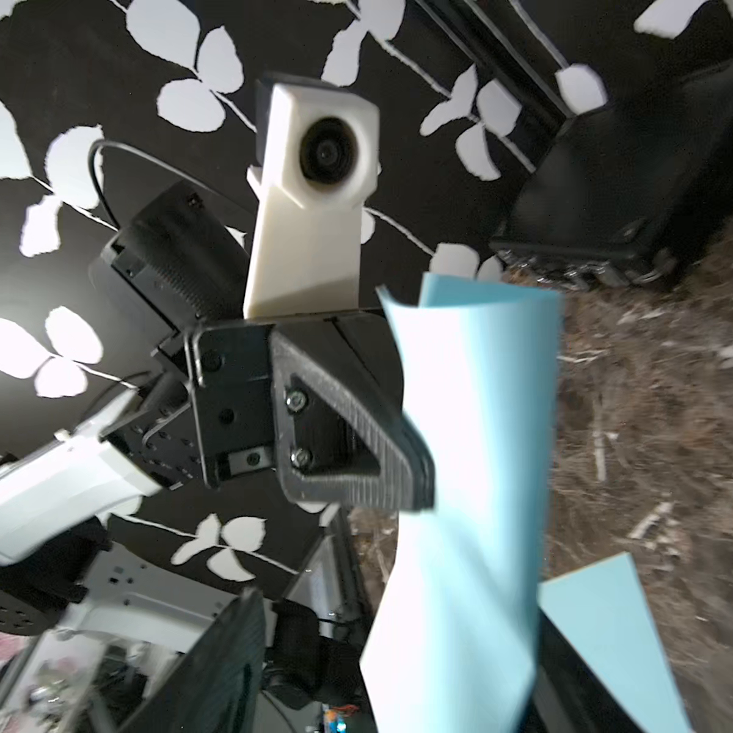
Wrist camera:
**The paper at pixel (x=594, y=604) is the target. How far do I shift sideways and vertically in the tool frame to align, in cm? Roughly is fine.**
Shift 17cm right and 21cm down.

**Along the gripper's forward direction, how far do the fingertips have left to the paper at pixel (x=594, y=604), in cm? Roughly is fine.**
16cm along the approach axis.

